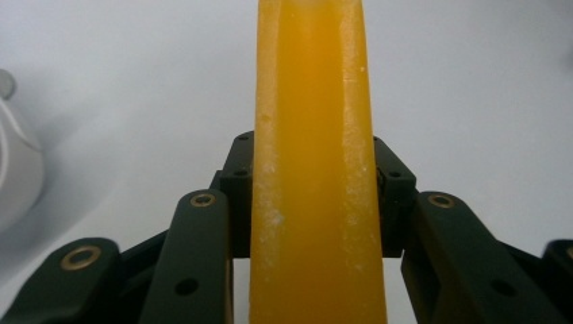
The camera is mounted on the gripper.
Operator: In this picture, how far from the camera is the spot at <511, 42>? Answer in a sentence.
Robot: The estimated depth of the spot at <511, 42> from the camera is 0.256 m.
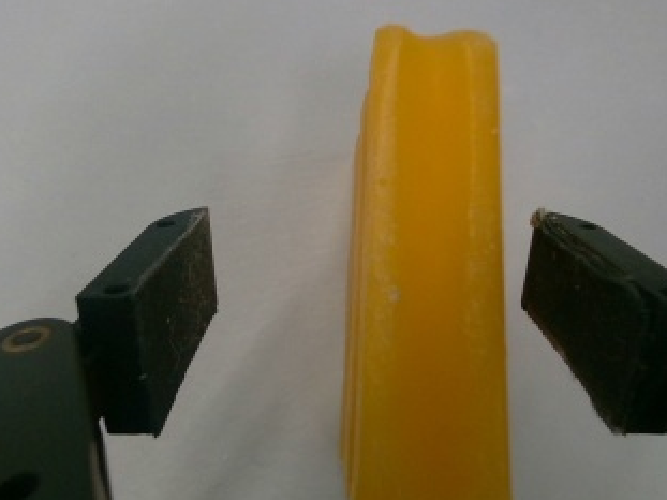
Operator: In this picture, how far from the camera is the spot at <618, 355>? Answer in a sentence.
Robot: The estimated depth of the spot at <618, 355> from the camera is 0.076 m.
